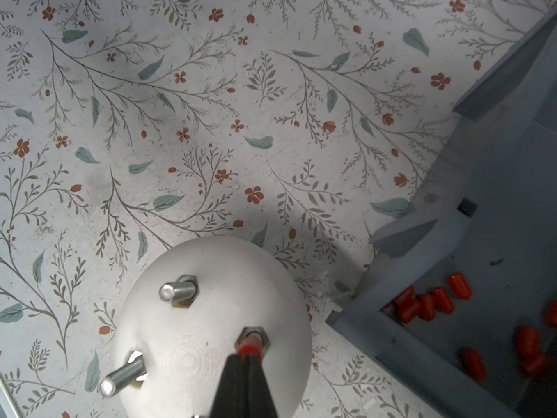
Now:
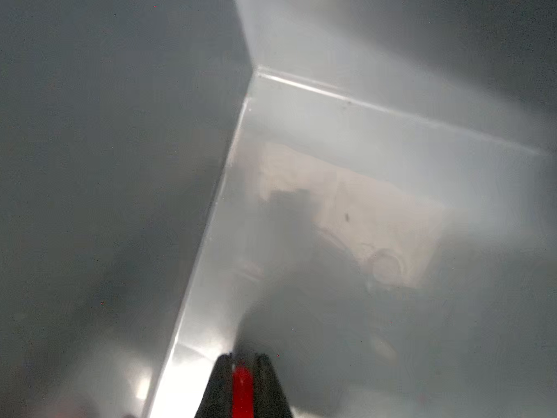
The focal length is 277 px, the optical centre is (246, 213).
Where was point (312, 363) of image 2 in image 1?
[484, 212]
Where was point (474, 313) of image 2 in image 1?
[555, 207]
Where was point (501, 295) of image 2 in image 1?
out of view
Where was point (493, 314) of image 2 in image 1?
out of view
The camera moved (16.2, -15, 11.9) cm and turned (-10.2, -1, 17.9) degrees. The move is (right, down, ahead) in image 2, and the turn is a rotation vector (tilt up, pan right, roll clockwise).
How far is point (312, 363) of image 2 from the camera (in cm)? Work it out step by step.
Match in image 1: (484, 212)
Lens distortion: small, but non-square pixels can throw off triangulation
Estimated depth ~ 9.6 cm
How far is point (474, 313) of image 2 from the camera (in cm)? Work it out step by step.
Match in image 1: (555, 207)
Lens distortion: small, but non-square pixels can throw off triangulation
Estimated depth ~ 8.8 cm
